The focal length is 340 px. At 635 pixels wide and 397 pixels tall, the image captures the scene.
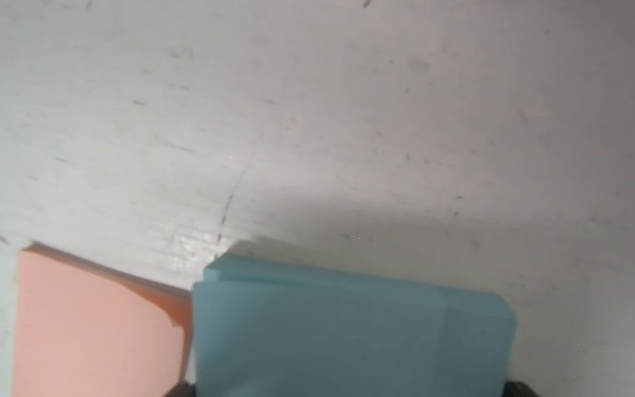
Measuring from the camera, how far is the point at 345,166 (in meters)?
0.078

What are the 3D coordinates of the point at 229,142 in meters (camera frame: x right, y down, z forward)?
(-0.020, -0.012, 0.081)

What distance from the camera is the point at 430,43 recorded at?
0.071m

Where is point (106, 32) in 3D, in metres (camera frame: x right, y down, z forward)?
(-0.046, -0.034, 0.080)

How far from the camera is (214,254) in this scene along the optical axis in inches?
3.41

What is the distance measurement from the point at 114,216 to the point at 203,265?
0.024 meters

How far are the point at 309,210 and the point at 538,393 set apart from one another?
73mm

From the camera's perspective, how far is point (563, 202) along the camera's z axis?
0.240 ft

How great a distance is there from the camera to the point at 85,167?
3.41 inches

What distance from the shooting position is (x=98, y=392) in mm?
98

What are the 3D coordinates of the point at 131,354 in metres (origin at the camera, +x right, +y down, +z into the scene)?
(-0.049, 0.039, 0.095)

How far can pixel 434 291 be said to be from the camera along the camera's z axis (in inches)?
3.08

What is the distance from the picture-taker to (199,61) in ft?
0.257

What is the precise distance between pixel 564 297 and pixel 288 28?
86 millimetres

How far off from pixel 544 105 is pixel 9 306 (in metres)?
0.140

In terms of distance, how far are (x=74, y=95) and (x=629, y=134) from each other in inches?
4.88

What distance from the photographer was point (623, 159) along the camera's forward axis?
0.229 feet

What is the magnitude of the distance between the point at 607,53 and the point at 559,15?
1.3 cm
